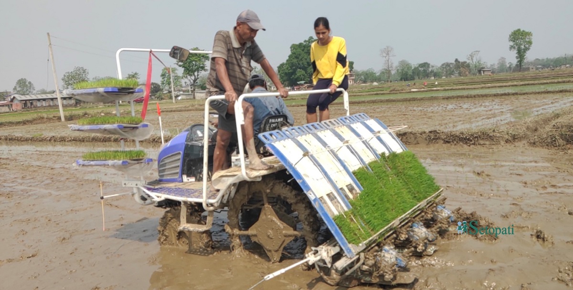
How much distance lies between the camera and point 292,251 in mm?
4977

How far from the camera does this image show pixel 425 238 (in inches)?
161

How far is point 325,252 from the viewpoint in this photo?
348 cm

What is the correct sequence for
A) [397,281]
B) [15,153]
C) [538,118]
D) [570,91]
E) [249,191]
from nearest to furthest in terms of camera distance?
[397,281] → [249,191] → [538,118] → [15,153] → [570,91]

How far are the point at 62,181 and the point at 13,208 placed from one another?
2.25 m

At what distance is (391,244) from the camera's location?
3910 millimetres

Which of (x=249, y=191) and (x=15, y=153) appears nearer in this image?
(x=249, y=191)

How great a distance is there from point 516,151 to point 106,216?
26.4 feet

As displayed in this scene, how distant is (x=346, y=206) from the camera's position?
3799 millimetres

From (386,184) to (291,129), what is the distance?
3.62ft

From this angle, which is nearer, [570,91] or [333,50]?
[333,50]

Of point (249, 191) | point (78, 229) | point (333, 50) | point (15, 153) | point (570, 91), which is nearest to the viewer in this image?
point (249, 191)

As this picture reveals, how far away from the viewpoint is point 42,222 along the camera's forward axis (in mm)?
7176

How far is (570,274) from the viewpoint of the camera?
3.70 metres

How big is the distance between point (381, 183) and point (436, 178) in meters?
3.64

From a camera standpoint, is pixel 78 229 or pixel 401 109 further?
pixel 401 109

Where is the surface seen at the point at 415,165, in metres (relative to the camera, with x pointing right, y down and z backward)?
(1.46, 0.24, -4.96)

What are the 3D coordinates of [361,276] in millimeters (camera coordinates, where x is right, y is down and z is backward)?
(636, 1123, -3721)

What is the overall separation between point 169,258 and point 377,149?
2747 millimetres

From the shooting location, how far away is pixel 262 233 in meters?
4.44

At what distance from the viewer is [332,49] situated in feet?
17.4

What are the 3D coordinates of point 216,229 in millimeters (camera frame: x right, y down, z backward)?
(-990, 1185, -6148)

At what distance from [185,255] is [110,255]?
42.6 inches
